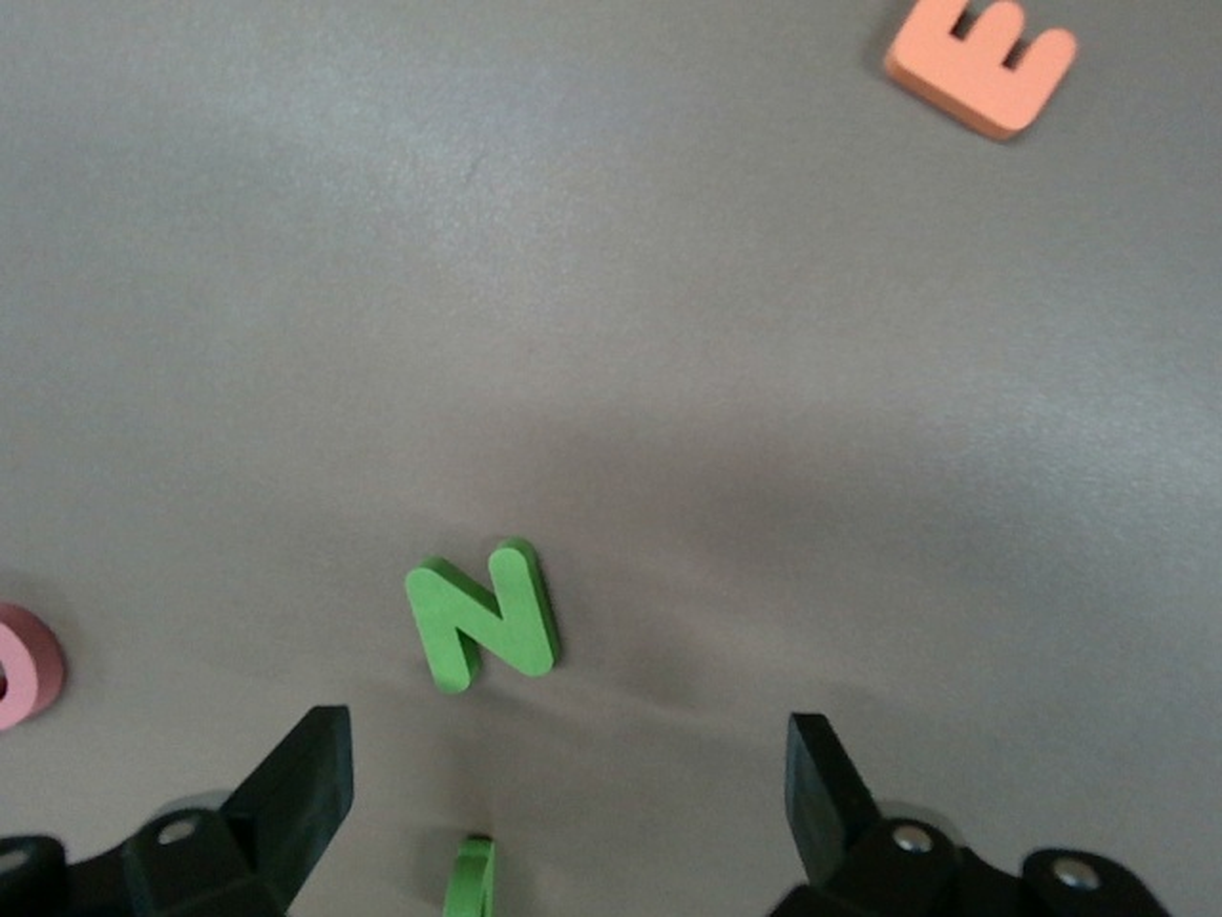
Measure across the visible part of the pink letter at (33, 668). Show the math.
Real size ≈ 2.5 cm
Opposite edges: (33, 614), (33, 717)
Size in the image = 717 - 614 = 103 px
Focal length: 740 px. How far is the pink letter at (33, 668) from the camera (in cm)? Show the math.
Distance from the camera = focal length * real size / size in the image = 740 * 2.5 / 103 = 18.0 cm
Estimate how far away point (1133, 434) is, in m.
0.16
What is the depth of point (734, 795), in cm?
18.3
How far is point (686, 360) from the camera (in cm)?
16.4
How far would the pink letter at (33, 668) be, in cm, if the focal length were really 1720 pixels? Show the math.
Distance from the camera = focal length * real size / size in the image = 1720 * 2.5 / 103 = 41.7 cm
